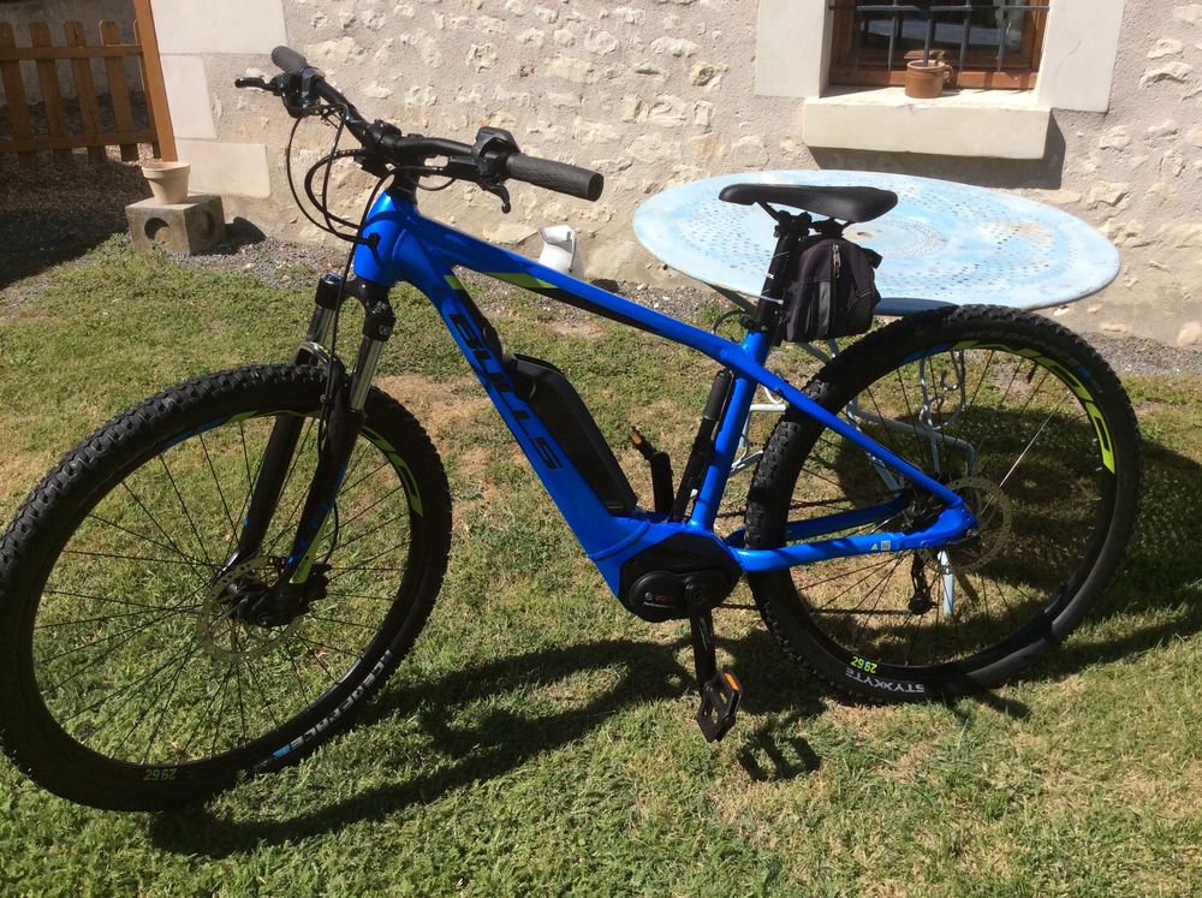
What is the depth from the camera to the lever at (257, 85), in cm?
161.3
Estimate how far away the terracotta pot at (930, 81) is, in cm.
384.3
